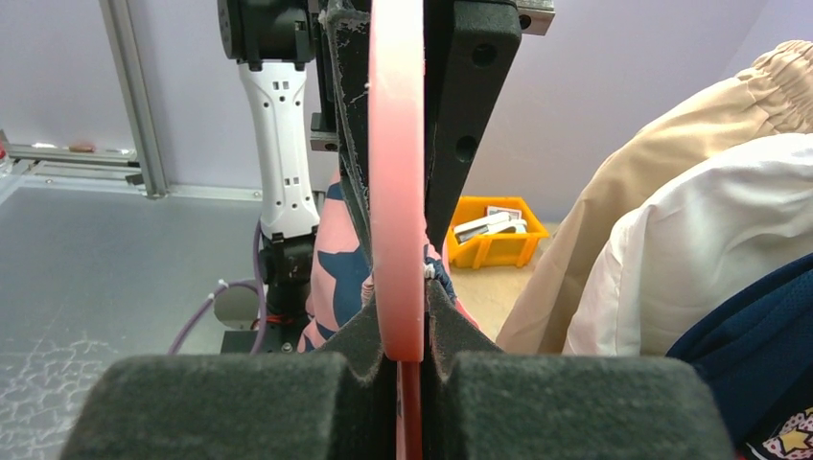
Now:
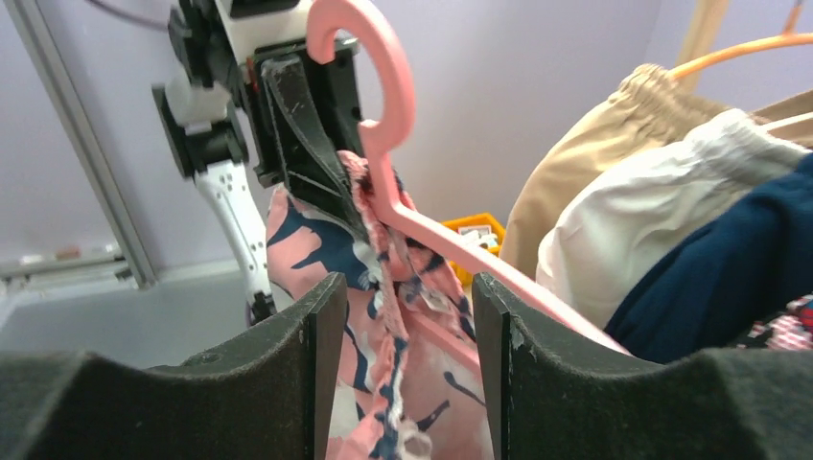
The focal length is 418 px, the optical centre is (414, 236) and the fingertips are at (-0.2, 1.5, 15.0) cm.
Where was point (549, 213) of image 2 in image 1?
[630, 197]
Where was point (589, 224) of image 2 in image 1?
[691, 208]
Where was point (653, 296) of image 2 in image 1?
[765, 310]
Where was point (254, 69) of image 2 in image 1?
out of view
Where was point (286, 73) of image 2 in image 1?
out of view
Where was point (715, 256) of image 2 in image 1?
out of view
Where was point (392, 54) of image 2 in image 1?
out of view
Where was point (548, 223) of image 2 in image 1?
[625, 207]
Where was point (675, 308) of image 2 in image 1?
[797, 326]
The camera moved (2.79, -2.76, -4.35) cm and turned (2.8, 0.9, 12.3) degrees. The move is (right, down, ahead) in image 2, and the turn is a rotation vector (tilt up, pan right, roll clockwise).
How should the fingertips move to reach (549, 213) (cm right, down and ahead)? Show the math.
Same point in image 1: (630, 197)
Lens distortion: small
Without the rotation = (630, 197) rotated by (-2.8, -0.9, -12.3) degrees = (610, 174)
Shift in x = 610 - 549 = 61 px
Pixels from centre = 610 - 414 = 196 px
Depth = (focal length * move right - pixels from centre * move ahead) / shift = (418 * 2.79 - 196 * (-4.35)) / 61 = (1166.22 - (-852.6)) / 61 = 2018.82 / 61 = 33.1 cm
Right of the camera = (x - centre x) * depth / focal length = (549 - 414) * 33.1 / 418 = 10.7 cm
Down from the camera = (y - centre y) * depth / focal length = (213 - 236) * 33.1 / 418 = -1.8 cm
Offset = (right, down, depth) - fingertips = (10.7, -1.8, 33.1) - (-0.2, 1.5, 15.0) = (10.9, -3.3, 18.1) cm
Between the fingers? no
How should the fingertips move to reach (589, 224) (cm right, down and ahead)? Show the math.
Same point in image 1: (691, 208)
Lens distortion: small
Without the rotation = (691, 208) rotated by (-2.8, -0.9, -12.3) degrees = (670, 172)
Shift in x = 670 - 589 = 81 px
Pixels from centre = 670 - 414 = 256 px
Depth = (focal length * move right - pixels from centre * move ahead) / shift = (418 * 2.79 - 256 * (-4.35)) / 81 = (1166.22 - (-1113.6)) / 81 = 2279.82 / 81 = 28.1 cm
Right of the camera = (x - centre x) * depth / focal length = (589 - 414) * 28.1 / 418 = 11.8 cm
Down from the camera = (y - centre y) * depth / focal length = (224 - 236) * 28.1 / 418 = -0.8 cm
Offset = (right, down, depth) - fingertips = (11.8, -0.8, 28.1) - (-0.2, 1.5, 15.0) = (12.0, -2.3, 13.1) cm
Between the fingers? no
